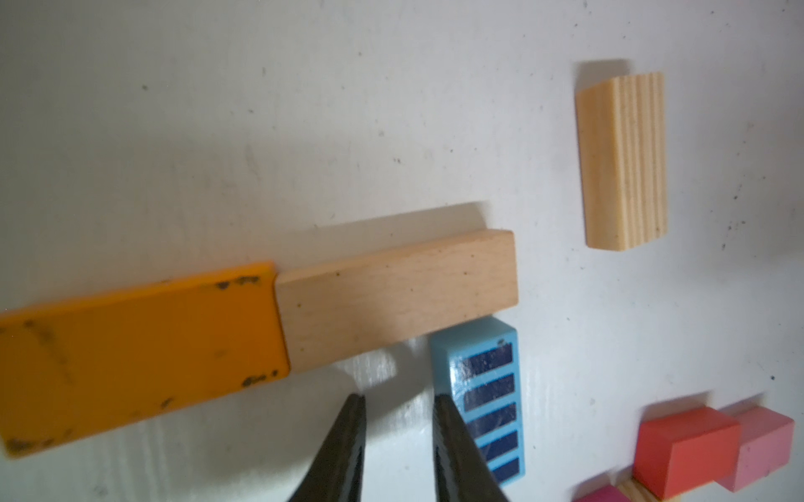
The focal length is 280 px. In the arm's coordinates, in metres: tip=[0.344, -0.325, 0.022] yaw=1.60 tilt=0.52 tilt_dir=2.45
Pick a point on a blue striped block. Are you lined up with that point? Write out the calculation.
Blue striped block: pixel (483, 400)
Going straight down, the gripper lands at: (397, 400)
Error right in the image ~ 0.024 m
Error up in the image ~ 0.003 m
Image right, in the arm's axes = (cos(yaw), sin(yaw)) = (cos(1.60), sin(1.60)) = (-0.029, 1.000)
Image up, in the arm's axes = (-sin(yaw), cos(yaw)) = (-1.000, -0.029)
Move = error right * image right + error up * image up = 0.024 * (-0.029, 1.000) + 0.003 * (-1.000, -0.029) = (-0.004, 0.024) m
Goal = tip + move = (0.344, -0.325) + (-0.004, 0.024) = (0.340, -0.301) m
Distance to move = sqrt((-0.004)**2 + 0.024**2) = 0.024 m
Lined up (within 0.02 m)? 0.024 >= 0.02, so no
